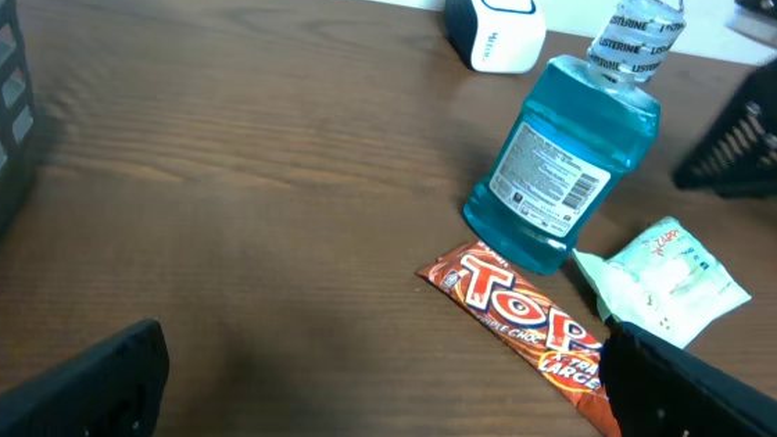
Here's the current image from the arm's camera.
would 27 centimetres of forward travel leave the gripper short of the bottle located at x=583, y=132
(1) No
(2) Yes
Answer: 1
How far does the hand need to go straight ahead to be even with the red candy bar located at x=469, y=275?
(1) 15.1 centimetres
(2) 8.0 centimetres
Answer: 1
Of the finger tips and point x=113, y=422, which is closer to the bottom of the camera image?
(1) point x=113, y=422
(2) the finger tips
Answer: 1
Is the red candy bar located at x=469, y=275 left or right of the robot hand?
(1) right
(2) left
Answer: 1
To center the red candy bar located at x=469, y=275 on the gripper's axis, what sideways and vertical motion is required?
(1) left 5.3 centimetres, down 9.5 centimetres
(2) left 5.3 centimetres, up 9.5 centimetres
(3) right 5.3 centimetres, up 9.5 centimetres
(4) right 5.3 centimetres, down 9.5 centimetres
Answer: 4
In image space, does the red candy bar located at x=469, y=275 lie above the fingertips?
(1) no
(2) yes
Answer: 2
